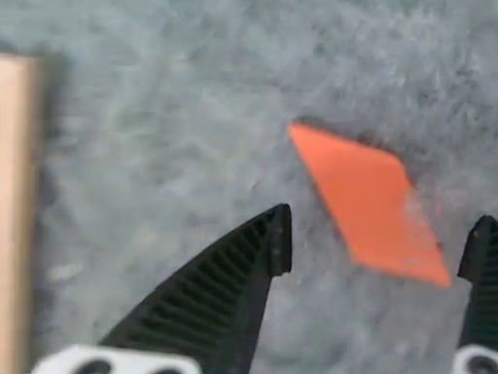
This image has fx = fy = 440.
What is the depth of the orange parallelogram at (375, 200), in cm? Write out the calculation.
Actual span ≈ 2.7 cm
Edge pixels: (334, 221), (411, 182)
Apparent span = sqrt((411 - 334)^2 + (221 - 182)^2) = 86 px
Depth = focal length * actual span / apparent span = 440 * 2.7 / 86 = 13.8 cm
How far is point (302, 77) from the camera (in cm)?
13.4
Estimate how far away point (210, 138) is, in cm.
13.6
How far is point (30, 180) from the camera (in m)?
0.129
